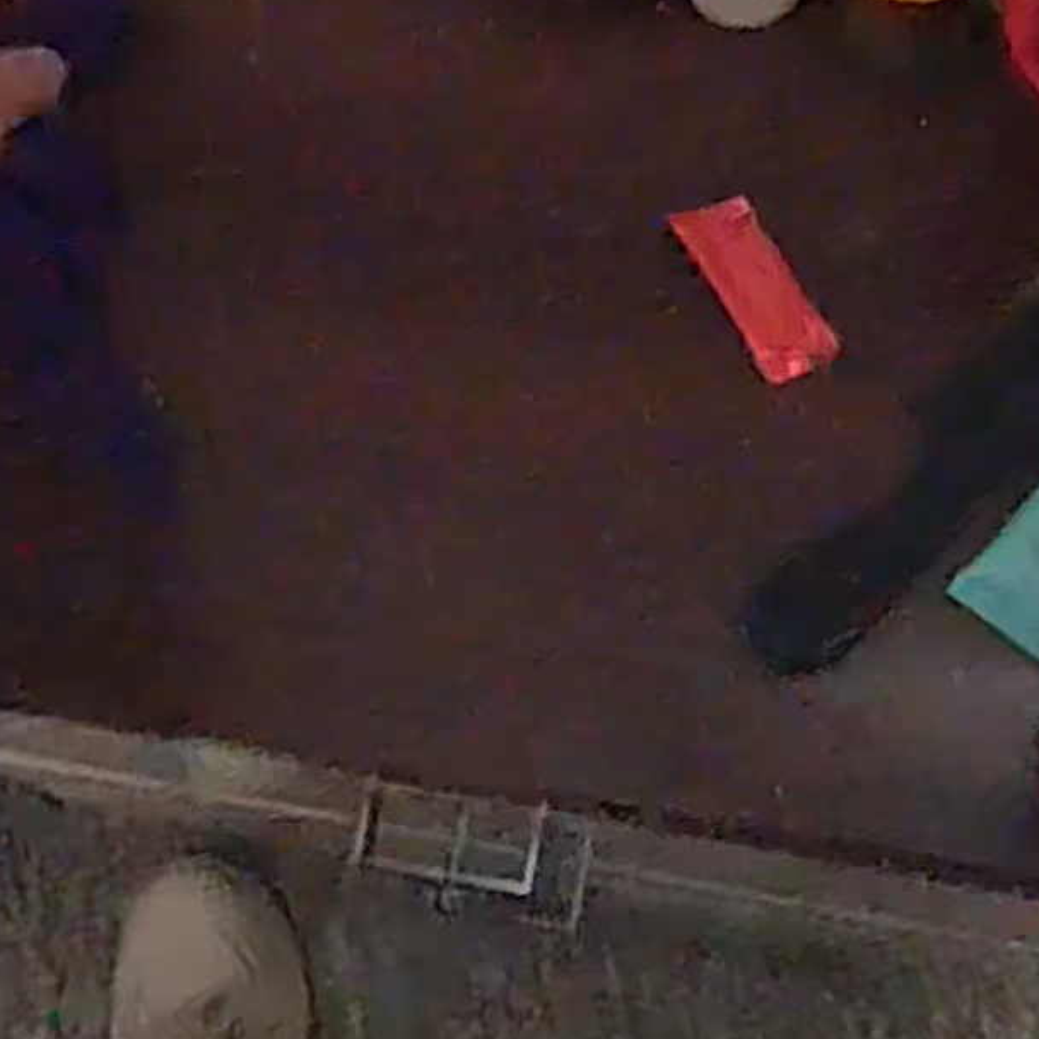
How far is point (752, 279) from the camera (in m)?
0.392
